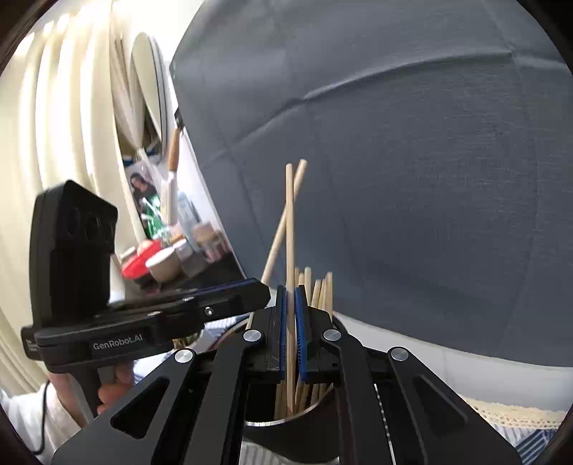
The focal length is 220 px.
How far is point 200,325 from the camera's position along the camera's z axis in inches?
4.00

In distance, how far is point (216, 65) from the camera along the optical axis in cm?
26.2

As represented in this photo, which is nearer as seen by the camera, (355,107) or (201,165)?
(355,107)

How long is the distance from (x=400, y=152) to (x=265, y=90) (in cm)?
17.6

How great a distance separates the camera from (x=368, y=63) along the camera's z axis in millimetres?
129

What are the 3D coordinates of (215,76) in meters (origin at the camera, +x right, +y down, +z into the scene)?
(-0.118, -0.269, 0.277)

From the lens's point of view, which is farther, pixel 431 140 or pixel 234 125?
pixel 234 125

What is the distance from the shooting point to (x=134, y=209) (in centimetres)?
91.5

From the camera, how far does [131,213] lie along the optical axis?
0.909 metres

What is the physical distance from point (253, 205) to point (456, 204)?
0.308 metres

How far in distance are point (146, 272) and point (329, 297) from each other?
60.7 centimetres

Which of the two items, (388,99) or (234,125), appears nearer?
(388,99)

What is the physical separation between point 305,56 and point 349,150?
0.361ft

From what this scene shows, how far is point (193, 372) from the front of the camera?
0.063 metres

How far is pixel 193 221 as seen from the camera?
664mm

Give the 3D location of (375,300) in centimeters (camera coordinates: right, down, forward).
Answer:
(11.8, 8.2, 26.4)

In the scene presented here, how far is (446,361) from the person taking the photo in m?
0.196

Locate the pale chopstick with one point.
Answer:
(280, 235)
